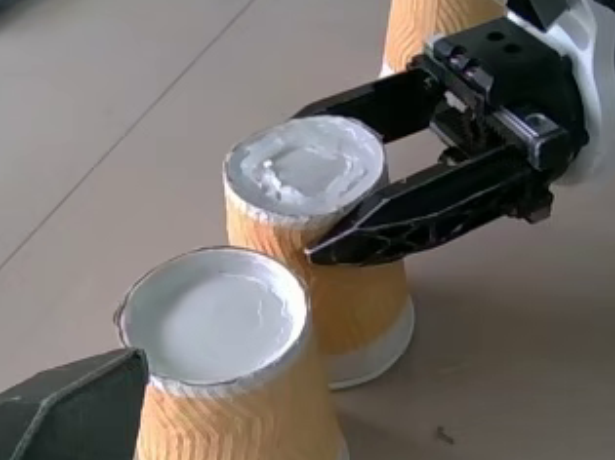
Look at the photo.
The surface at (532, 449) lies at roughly 10.4in from the camera.
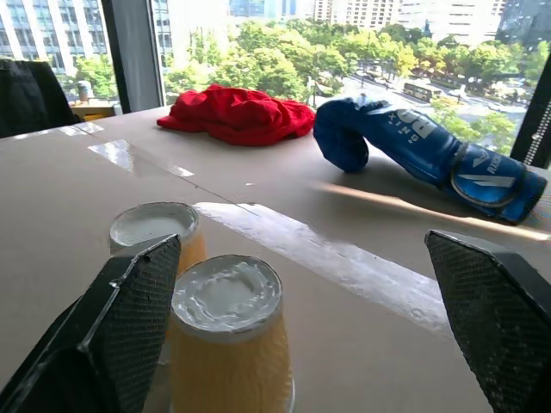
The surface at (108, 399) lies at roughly 2.4in from the camera.
